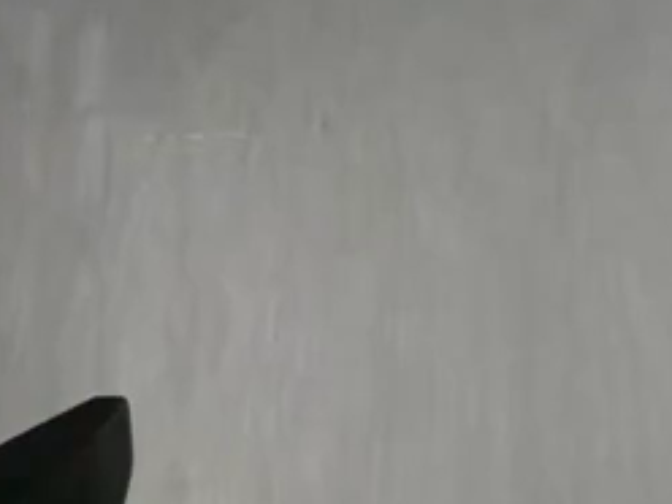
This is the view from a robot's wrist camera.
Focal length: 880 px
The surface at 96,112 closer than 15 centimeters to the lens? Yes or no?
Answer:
No
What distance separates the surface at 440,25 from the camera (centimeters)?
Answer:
Roughly 31.9 centimeters
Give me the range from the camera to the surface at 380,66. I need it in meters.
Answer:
Roughly 0.313 meters
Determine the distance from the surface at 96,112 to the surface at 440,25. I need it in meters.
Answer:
Roughly 0.126 meters
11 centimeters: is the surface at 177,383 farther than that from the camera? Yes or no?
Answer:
Yes
